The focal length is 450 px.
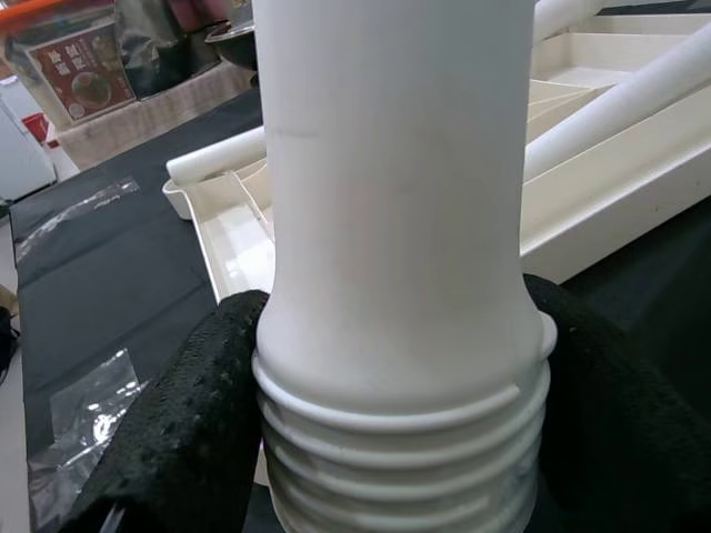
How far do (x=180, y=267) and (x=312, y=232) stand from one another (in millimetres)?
354

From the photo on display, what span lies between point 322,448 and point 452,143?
4.4cm

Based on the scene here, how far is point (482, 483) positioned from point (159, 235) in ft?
1.461

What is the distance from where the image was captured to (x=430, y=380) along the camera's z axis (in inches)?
2.34

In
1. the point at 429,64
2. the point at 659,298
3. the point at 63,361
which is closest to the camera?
the point at 429,64

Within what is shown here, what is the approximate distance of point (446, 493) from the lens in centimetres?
6.1

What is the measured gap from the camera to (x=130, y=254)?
0.434 m

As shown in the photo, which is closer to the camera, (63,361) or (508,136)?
(508,136)

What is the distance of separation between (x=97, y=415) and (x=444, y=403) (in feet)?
0.916

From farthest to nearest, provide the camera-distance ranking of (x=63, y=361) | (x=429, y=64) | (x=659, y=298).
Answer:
1. (x=63, y=361)
2. (x=659, y=298)
3. (x=429, y=64)

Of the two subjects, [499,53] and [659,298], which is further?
[659,298]

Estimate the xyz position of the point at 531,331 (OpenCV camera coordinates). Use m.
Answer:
(0.025, 0.009, 0.066)

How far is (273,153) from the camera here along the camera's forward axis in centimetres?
6.4

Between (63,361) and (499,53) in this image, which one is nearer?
(499,53)

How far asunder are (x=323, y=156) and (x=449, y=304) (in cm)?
2.5

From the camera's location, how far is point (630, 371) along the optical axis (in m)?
0.062

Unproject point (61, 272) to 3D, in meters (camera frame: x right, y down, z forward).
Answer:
(-0.297, 0.004, 0.451)

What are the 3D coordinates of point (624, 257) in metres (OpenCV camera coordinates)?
(0.141, -0.006, 0.237)

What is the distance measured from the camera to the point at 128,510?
5.3 cm

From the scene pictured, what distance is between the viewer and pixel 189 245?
410 mm

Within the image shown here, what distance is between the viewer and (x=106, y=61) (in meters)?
1.183

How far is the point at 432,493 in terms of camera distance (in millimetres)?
60

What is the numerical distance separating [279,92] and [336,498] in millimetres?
57
